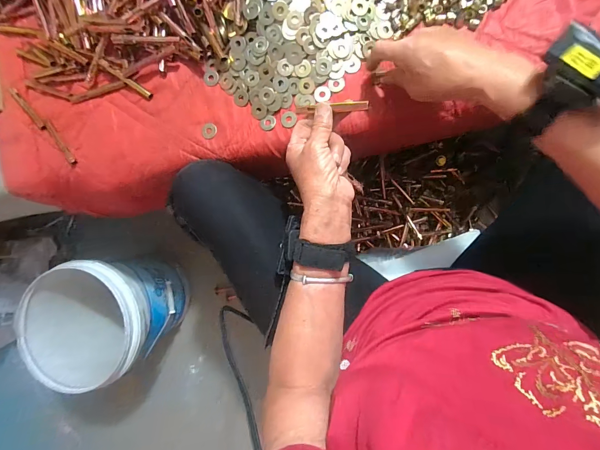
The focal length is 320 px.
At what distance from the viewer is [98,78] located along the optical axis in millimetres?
467

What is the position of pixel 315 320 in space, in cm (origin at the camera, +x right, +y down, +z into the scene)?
(1.7, 9.7, 33.3)

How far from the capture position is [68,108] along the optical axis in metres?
0.485

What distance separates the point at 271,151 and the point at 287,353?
25.2 centimetres

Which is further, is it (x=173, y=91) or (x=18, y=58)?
(x=18, y=58)

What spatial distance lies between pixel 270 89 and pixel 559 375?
41.1cm

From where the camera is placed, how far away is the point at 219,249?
0.425 metres

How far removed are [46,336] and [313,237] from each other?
0.735 m

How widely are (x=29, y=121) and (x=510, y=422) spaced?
0.688 meters

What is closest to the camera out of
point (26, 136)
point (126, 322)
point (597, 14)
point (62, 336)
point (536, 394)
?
point (536, 394)

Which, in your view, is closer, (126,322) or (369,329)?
(369,329)

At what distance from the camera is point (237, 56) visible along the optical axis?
0.417m

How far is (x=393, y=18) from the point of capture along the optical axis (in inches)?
15.01

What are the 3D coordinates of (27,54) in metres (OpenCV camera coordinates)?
(-0.422, -0.266, 0.499)

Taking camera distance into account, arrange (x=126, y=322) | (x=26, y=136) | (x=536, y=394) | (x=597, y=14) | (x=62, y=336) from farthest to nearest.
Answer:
(x=62, y=336), (x=126, y=322), (x=26, y=136), (x=597, y=14), (x=536, y=394)

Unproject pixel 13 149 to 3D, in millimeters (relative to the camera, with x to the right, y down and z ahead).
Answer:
(-440, -118, 506)

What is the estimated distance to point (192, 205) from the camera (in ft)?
1.376

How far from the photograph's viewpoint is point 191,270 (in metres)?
0.925

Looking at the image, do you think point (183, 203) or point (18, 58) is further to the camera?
point (18, 58)

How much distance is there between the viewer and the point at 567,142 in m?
0.248

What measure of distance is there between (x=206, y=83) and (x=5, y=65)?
13.62 inches

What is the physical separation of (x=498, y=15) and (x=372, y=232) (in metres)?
0.392

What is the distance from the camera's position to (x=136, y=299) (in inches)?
27.55
